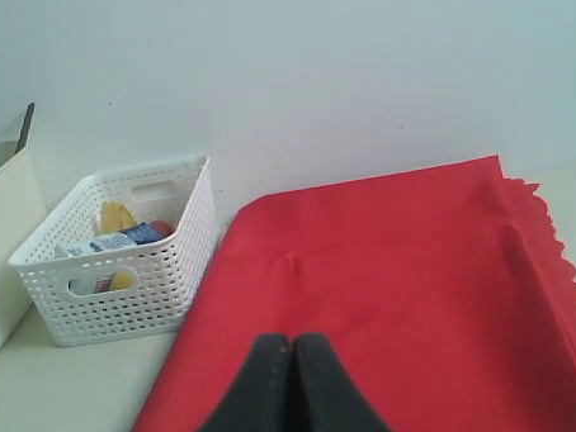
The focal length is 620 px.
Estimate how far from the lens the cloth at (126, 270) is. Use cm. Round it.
51 centimetres.
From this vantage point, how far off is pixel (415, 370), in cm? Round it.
43 centimetres.
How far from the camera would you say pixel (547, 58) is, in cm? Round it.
63 centimetres.
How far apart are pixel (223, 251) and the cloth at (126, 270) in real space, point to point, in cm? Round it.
13 centimetres.
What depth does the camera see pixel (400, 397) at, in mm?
405 millimetres.
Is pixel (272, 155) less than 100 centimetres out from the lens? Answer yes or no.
Yes.
